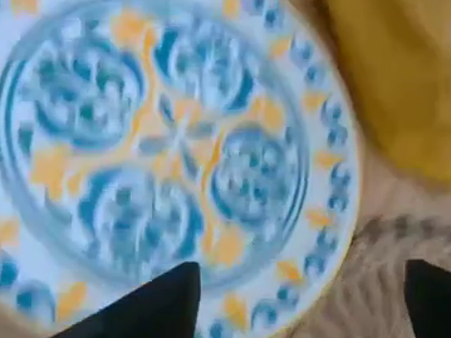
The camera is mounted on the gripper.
1. Along the gripper's pointing direction, how far is the fingertip plane from the plate seen at [131, 157]?
A) 2 inches
B) 3 inches
C) 1 inch
B
2. what in-plane offset gets the end effector aligned with the plate seen at [131, 157] in the wrist cam view
A) left by 3 inches and up by 1 inch
B) right by 3 inches and up by 1 inch
A
